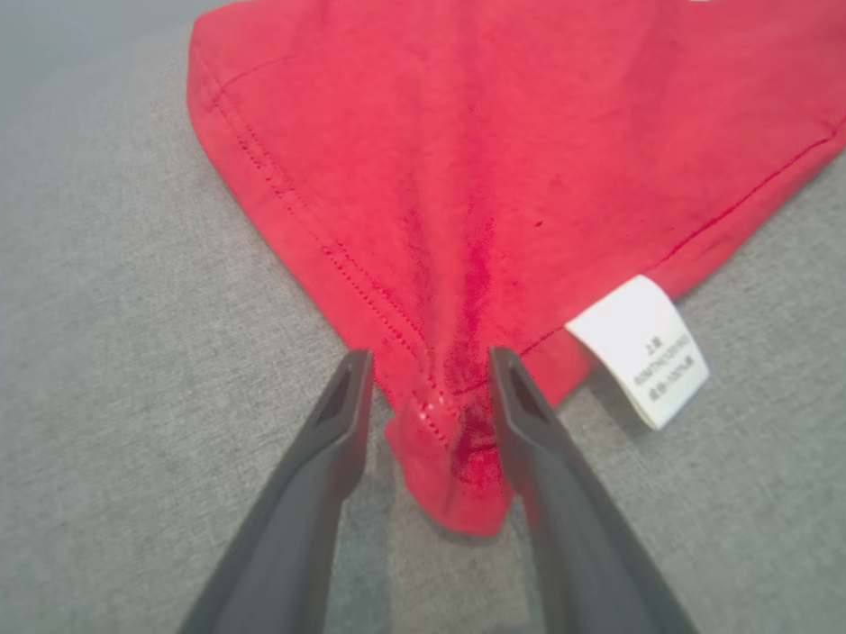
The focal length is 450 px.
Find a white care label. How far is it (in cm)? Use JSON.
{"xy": [632, 330], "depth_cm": 10.6}
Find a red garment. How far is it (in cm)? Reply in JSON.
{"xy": [496, 146], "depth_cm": 14.5}
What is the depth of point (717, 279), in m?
0.125
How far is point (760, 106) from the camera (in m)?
0.145
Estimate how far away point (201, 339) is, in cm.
13.1
